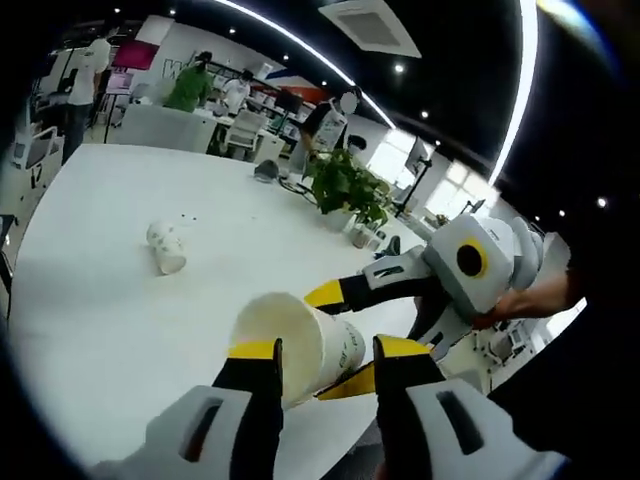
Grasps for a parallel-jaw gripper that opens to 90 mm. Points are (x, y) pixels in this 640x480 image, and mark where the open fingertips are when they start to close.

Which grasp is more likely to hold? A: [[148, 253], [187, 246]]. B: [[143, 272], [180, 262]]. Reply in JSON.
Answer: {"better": "A", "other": "finger_hits_object"}

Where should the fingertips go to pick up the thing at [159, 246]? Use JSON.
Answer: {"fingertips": [[149, 249], [181, 241]]}

